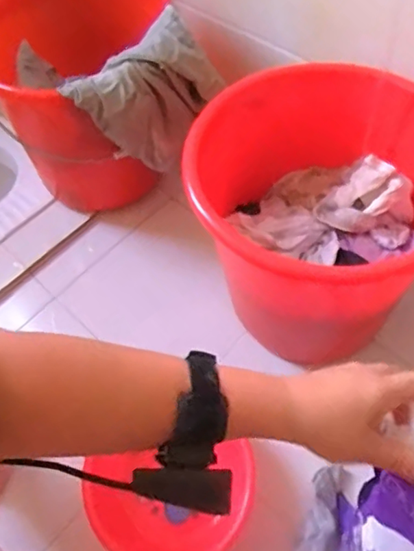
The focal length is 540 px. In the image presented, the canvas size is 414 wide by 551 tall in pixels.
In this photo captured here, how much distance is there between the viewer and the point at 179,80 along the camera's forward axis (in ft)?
2.514

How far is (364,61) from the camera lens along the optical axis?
0.725 metres

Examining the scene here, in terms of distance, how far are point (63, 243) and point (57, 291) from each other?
94 mm

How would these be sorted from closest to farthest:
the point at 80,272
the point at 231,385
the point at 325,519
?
the point at 231,385
the point at 325,519
the point at 80,272

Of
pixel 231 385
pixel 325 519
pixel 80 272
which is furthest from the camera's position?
pixel 80 272

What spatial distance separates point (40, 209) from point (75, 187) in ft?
0.283

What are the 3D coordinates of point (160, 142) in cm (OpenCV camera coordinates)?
(-7.3, -21.1, 83.5)

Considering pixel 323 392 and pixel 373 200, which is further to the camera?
pixel 373 200

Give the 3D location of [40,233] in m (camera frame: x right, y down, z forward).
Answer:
(-0.327, -0.084, 1.059)

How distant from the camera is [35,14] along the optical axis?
881 millimetres

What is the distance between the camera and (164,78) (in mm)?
770

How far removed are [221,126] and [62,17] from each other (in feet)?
1.361

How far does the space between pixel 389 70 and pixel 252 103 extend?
18.5 cm

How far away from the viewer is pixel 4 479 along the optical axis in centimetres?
81.2

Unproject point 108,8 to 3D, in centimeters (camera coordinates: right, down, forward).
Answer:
(-17.5, -47.3, 90.2)

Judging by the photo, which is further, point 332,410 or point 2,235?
point 2,235

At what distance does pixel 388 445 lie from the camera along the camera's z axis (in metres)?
0.428

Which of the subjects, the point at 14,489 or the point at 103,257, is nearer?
the point at 14,489

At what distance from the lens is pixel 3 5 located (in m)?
0.854

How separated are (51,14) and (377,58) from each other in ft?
1.852

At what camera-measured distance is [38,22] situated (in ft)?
2.930

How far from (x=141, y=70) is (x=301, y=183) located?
0.319 m

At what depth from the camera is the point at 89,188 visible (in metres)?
1.057
